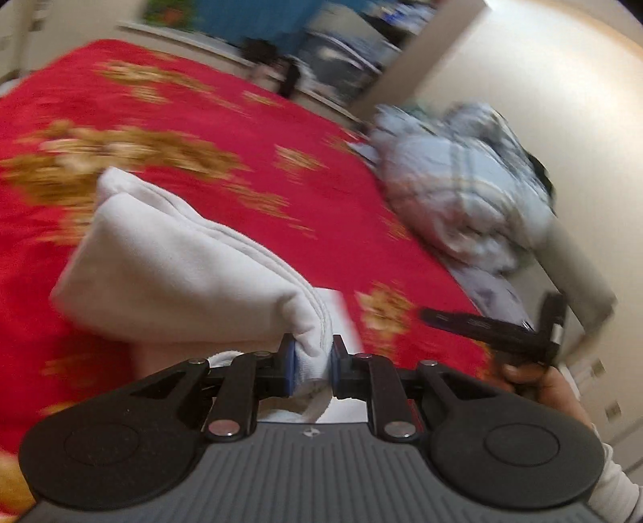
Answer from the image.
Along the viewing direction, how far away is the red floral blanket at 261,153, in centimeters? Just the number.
78.5
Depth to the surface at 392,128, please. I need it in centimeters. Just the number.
152.3
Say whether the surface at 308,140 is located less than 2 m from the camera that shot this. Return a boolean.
true
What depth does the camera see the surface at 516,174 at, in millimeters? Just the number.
1063
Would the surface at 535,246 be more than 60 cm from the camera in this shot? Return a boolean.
true
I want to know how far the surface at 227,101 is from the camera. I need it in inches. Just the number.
37.9
